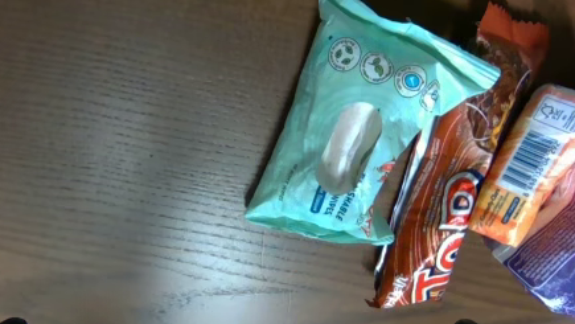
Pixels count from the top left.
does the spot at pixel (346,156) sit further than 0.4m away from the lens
No
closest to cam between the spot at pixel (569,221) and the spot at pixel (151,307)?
The spot at pixel (569,221)
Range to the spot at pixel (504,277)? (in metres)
0.297m
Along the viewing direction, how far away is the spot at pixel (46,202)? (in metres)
0.229m
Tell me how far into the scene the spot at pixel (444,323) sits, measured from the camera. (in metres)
0.308m
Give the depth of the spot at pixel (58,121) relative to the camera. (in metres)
0.212m
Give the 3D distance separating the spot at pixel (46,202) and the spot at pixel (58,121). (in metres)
0.051m
